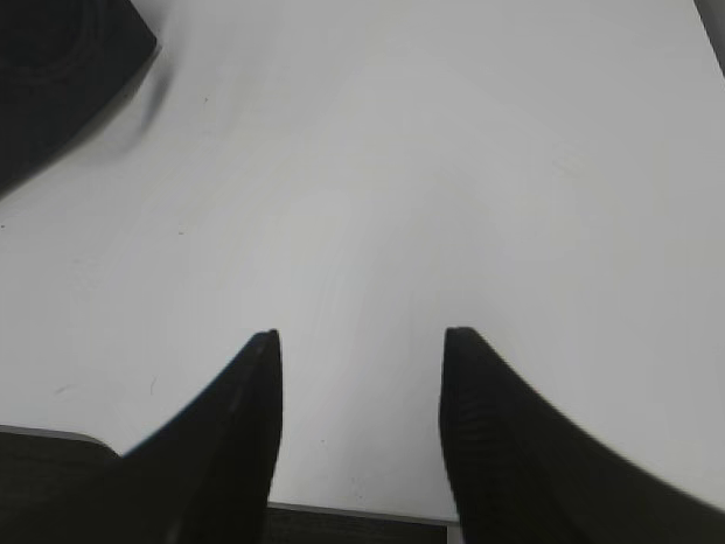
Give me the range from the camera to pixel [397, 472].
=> 31.5 centimetres
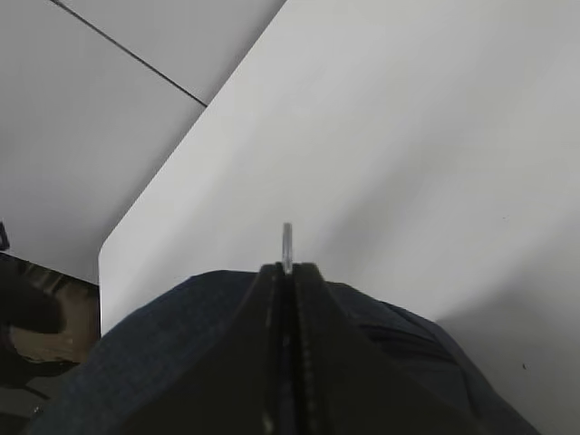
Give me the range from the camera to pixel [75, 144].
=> 71.6 centimetres
